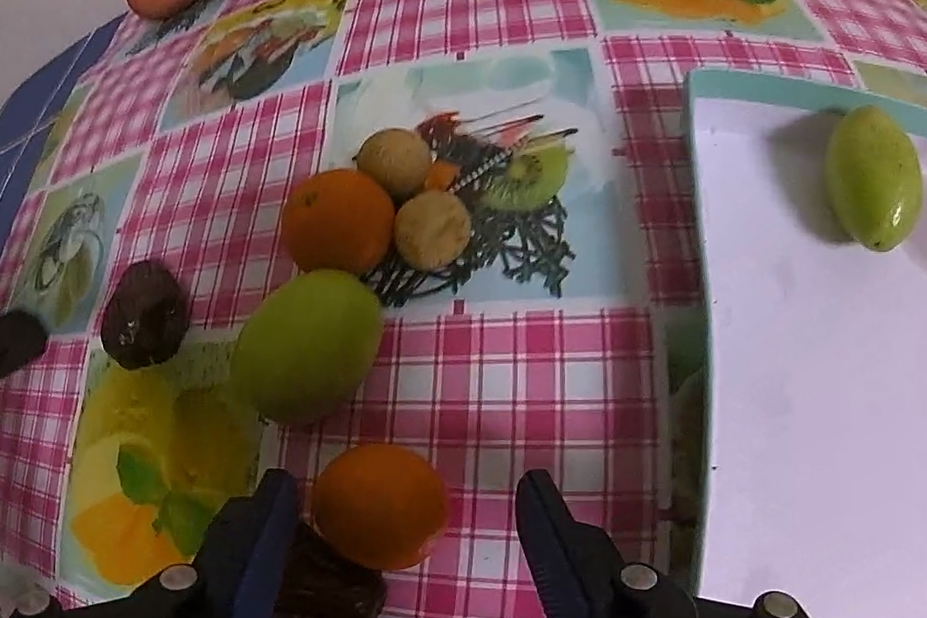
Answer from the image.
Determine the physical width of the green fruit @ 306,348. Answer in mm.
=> around 49 millimeters
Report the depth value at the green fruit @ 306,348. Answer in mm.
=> around 137 millimeters
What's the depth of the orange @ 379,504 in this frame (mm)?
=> around 120 millimeters
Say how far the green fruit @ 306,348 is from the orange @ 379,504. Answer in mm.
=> around 47 millimeters
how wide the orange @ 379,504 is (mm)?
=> around 33 millimeters
